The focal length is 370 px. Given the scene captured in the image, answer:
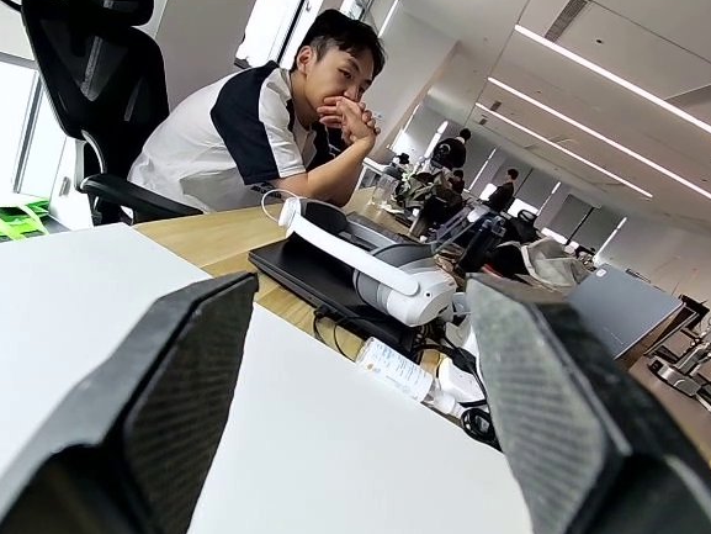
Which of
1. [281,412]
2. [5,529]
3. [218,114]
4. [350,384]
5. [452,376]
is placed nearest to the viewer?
[5,529]

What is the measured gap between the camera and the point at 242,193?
0.96m

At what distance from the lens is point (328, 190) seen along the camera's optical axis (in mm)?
931

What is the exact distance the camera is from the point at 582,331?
0.208 ft

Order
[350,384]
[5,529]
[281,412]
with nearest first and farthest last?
[5,529] < [281,412] < [350,384]

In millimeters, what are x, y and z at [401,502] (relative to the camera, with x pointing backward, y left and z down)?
(-282, -35, 180)

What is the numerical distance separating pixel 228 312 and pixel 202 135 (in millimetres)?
948

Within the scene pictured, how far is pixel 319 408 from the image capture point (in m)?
0.33

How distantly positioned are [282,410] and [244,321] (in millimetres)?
246

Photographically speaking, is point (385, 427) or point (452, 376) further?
point (452, 376)

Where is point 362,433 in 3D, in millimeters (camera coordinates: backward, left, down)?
(-328, -7, 147)

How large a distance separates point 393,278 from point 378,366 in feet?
0.41

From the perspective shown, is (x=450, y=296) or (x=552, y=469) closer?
(x=552, y=469)

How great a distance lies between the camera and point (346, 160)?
36.21 inches

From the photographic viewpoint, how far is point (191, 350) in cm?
6.5

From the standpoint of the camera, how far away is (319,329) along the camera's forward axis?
45.8 centimetres

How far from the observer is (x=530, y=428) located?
6.5 centimetres

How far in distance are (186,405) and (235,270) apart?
0.46m

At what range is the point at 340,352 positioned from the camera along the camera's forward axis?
439 millimetres

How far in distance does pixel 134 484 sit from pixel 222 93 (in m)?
0.98

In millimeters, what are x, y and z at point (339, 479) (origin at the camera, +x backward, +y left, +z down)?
(-275, 12, 157)

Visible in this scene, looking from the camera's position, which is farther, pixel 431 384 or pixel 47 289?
pixel 431 384
